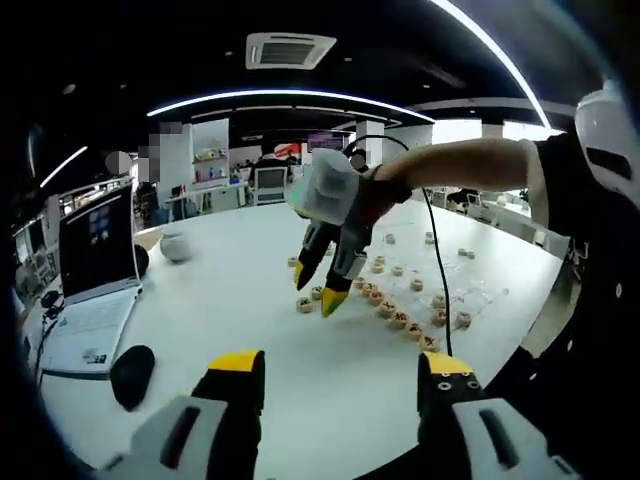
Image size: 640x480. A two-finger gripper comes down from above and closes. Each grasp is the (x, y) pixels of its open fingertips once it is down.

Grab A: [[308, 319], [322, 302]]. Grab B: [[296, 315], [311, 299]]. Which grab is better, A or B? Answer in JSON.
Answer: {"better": "B", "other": "slips"}

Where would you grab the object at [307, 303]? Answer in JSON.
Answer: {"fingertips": [[290, 308], [319, 306]]}

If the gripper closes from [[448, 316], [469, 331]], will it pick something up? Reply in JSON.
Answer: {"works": false, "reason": "slips"}

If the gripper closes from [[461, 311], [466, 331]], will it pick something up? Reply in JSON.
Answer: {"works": true}

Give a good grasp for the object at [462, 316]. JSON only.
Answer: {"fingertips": [[455, 310], [470, 332]]}

